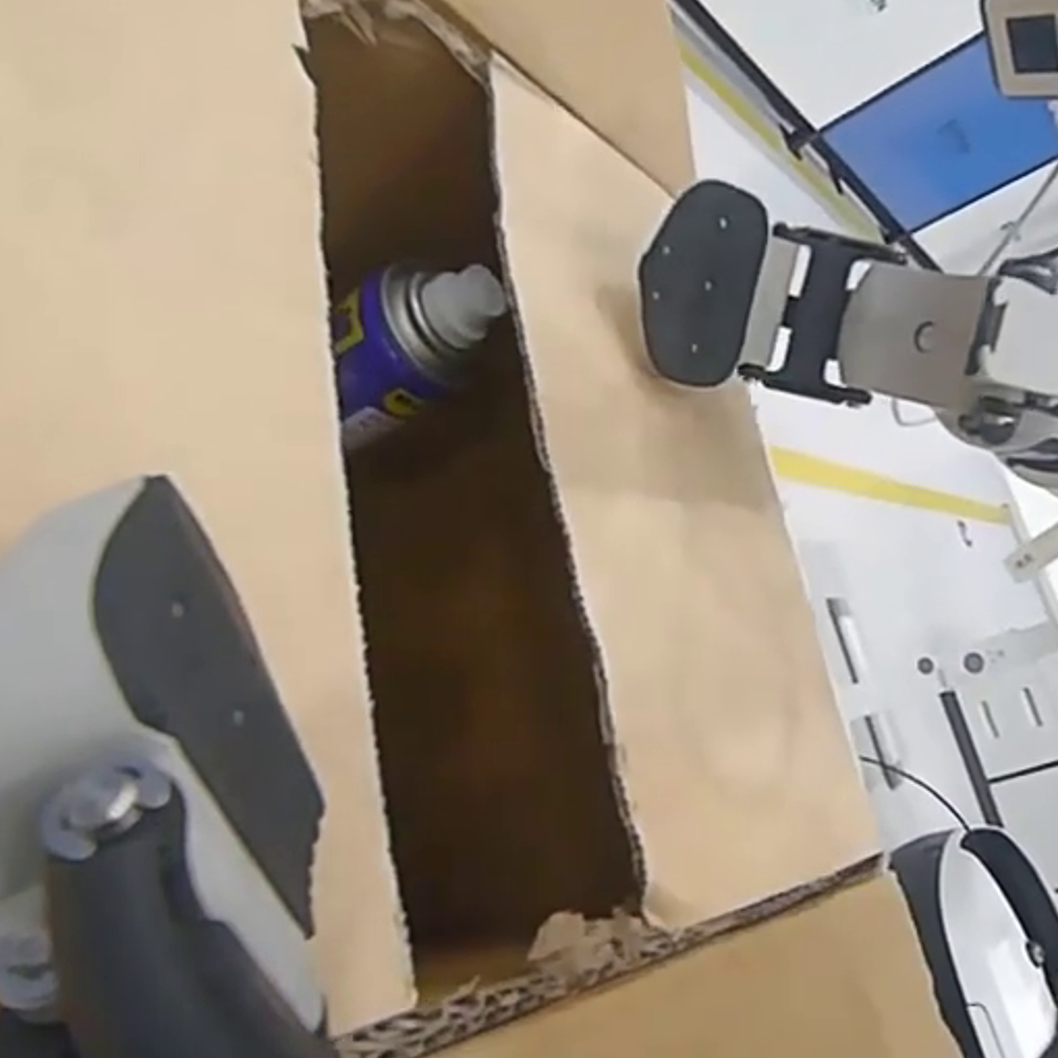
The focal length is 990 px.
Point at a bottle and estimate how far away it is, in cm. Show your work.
Location: (407, 330)
Opposite edges: (365, 277), (442, 398)
Span in pixels = sqrt((442 - 365)**2 + (398 - 277)**2) = 143 px
True span ~ 4.2 cm
Depth = focal length * true span / span in pixels = 990 * 4.2 / 143 = 29.1 cm
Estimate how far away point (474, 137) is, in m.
0.296
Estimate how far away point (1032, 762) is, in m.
2.960
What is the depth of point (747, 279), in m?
0.296
